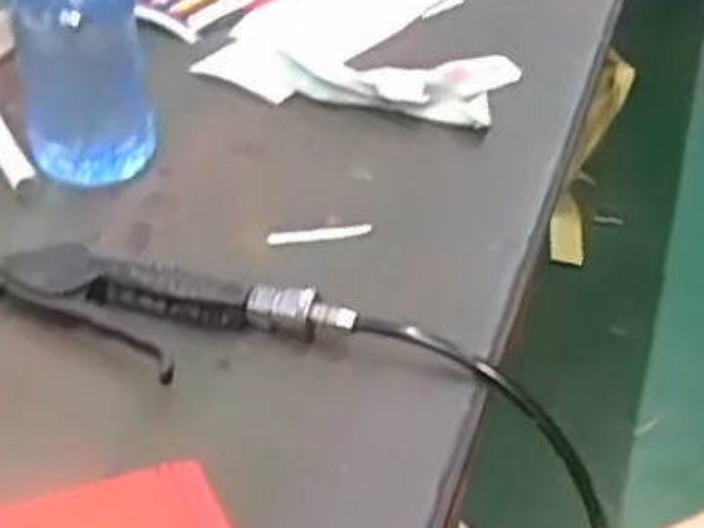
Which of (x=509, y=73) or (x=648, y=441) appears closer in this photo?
(x=509, y=73)

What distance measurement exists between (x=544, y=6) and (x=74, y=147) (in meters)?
0.44

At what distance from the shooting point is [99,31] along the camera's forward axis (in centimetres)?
63.8

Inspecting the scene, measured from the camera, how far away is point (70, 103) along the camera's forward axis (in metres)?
0.65

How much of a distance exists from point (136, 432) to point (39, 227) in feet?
0.59

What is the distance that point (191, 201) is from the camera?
661 millimetres

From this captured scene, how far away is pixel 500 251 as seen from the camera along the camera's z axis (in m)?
0.62

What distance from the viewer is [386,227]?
647mm

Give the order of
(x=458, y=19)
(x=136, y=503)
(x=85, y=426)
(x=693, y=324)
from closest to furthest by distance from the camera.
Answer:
(x=136, y=503) < (x=85, y=426) < (x=458, y=19) < (x=693, y=324)

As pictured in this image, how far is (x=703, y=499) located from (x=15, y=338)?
110.5 centimetres

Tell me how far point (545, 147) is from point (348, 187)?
151mm

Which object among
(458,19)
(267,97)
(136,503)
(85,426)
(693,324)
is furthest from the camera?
(693,324)

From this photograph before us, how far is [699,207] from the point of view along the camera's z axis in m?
1.92

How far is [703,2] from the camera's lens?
7.913 ft

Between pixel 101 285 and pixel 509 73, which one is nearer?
pixel 101 285

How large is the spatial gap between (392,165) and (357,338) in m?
0.17

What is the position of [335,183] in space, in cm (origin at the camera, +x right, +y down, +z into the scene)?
(-0.9, -4.8, 67.8)

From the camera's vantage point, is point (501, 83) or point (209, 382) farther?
point (501, 83)

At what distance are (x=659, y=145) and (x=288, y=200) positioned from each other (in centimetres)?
149.9

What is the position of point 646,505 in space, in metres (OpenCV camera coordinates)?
(0.386, 0.317, 1.403)

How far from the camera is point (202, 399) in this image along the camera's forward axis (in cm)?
53.1

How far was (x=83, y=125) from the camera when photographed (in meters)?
0.66

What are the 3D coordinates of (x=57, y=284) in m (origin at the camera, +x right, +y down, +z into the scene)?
(-0.145, 0.011, 0.578)
